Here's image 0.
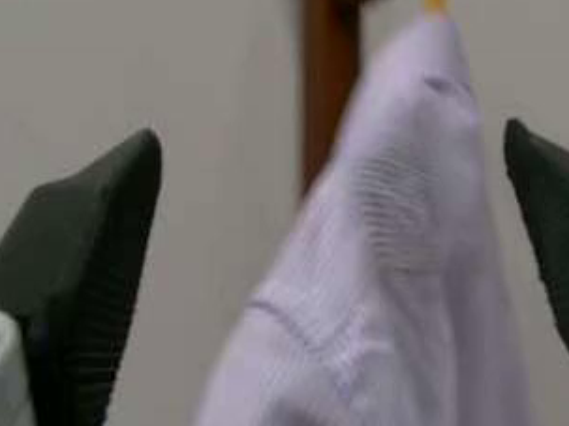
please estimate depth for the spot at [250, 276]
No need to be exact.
19 inches
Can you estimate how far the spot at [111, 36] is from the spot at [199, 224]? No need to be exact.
5 inches
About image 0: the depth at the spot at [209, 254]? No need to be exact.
19 inches
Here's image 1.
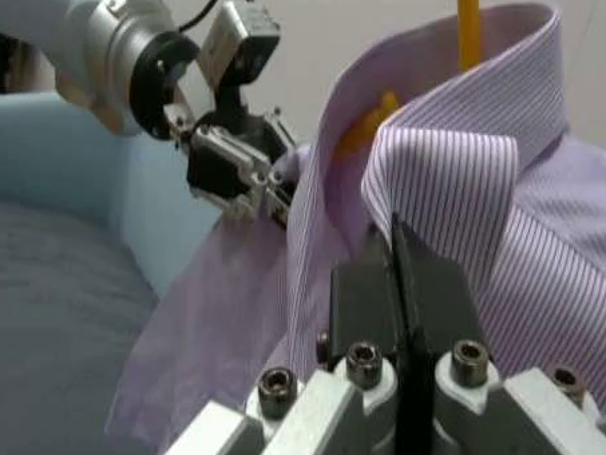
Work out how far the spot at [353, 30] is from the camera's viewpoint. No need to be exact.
35 inches
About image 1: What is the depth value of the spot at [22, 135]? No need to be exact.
52 inches
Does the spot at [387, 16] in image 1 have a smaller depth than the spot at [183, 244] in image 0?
no
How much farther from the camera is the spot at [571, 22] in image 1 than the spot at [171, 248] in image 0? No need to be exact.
6 inches
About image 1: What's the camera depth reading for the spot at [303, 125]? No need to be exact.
38 inches
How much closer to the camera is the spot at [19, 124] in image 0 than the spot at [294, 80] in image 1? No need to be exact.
22 inches
